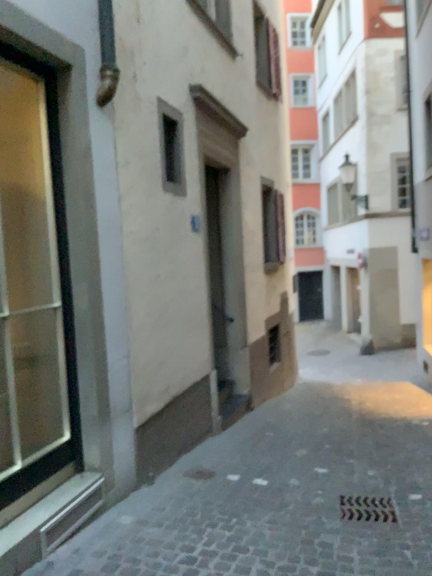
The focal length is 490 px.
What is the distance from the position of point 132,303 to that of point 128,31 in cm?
193

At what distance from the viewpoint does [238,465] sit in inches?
159

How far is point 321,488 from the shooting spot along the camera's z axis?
11.9ft

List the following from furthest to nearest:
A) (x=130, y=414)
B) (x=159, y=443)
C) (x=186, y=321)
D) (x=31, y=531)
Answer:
(x=186, y=321) > (x=159, y=443) > (x=130, y=414) > (x=31, y=531)

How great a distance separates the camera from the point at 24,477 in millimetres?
2703

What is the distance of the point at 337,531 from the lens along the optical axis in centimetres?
297

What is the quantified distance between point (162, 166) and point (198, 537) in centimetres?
276

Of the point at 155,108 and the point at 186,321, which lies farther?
the point at 186,321

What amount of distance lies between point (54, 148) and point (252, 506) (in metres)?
2.66

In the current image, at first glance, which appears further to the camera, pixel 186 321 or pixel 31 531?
pixel 186 321

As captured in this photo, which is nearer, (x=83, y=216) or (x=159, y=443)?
(x=83, y=216)

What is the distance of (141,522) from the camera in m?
2.98

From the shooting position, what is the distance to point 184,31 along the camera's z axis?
15.3ft

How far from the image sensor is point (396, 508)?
130 inches

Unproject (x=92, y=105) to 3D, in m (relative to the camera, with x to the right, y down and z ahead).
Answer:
(-0.79, -1.13, 3.11)

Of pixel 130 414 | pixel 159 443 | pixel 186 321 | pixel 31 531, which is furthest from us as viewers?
pixel 186 321

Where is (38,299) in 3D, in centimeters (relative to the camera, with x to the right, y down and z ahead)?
(-133, 13, 365)

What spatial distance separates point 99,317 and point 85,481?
1.02 meters

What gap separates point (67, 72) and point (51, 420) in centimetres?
227

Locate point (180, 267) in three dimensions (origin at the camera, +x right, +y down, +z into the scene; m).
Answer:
(-0.31, -0.13, 4.36)

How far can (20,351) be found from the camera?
269 cm

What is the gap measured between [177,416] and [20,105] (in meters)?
2.79

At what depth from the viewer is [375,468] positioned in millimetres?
4094
